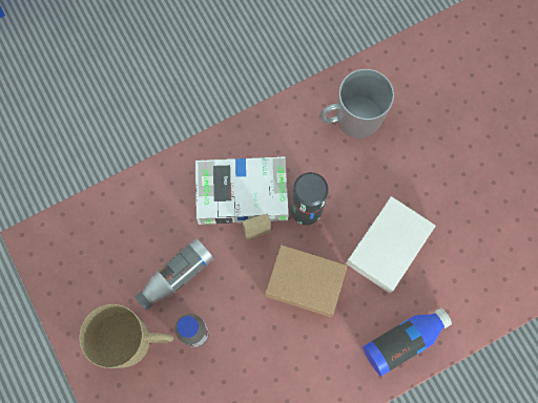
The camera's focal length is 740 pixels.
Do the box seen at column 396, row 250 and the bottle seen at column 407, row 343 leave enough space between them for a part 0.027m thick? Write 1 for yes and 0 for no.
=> 1
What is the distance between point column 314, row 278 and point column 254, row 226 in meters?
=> 0.127
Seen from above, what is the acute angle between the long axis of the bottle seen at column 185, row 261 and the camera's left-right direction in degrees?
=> 42
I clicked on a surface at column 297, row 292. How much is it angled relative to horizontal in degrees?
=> 0
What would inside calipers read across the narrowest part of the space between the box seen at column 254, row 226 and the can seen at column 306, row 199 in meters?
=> 0.043
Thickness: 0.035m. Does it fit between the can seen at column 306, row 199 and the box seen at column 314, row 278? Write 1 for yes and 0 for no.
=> 1
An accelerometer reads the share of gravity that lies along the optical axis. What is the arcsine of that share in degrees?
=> 75
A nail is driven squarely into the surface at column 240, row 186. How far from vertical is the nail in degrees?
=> 0
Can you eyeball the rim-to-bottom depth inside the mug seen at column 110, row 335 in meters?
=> 0.092
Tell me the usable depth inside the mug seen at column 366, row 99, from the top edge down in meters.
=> 0.098
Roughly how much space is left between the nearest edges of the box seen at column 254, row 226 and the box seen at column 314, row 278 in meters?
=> 0.033
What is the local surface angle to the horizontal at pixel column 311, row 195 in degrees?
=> 0
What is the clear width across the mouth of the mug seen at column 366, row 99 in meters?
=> 0.084
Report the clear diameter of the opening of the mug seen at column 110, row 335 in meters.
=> 0.090
